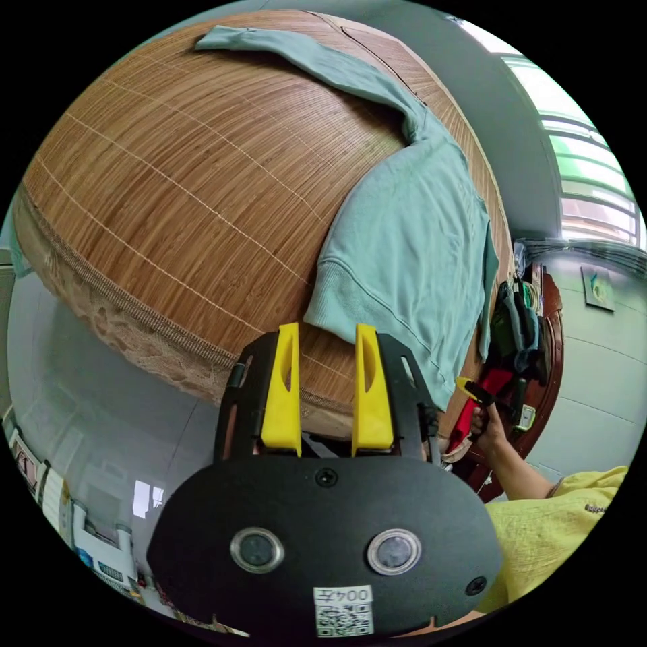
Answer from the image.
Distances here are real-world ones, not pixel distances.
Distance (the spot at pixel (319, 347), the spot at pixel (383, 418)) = 159 mm
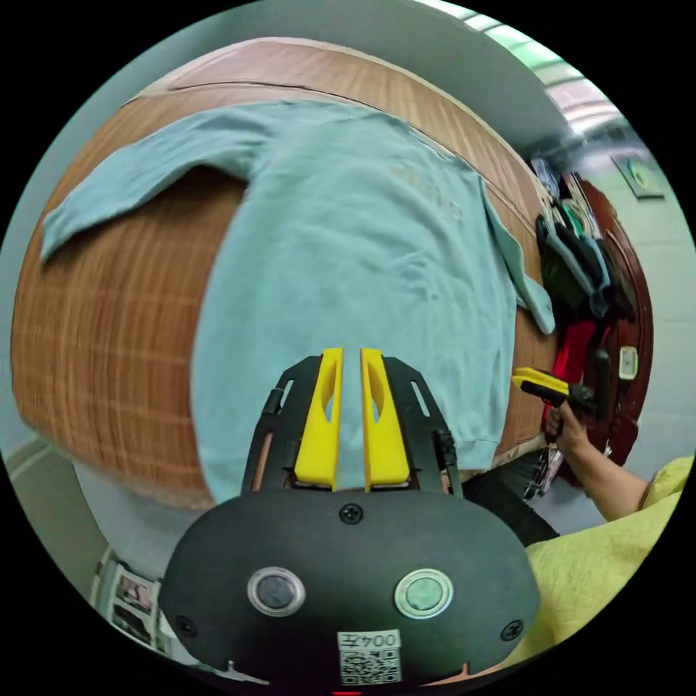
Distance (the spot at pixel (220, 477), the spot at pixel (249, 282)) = 225 mm
